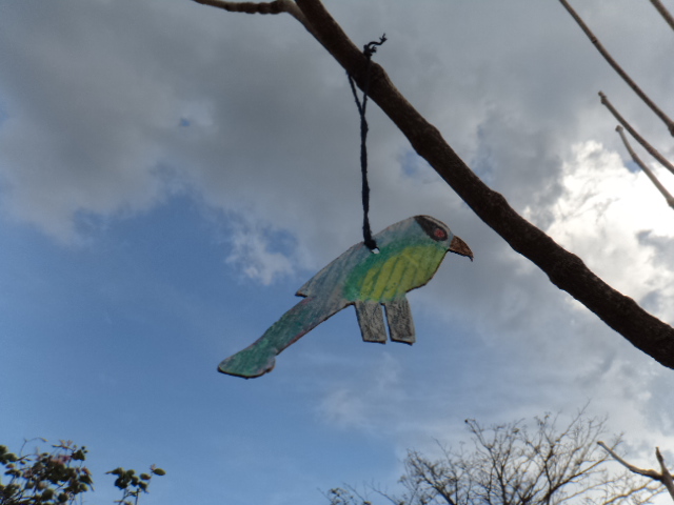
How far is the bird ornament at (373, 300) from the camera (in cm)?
42.6
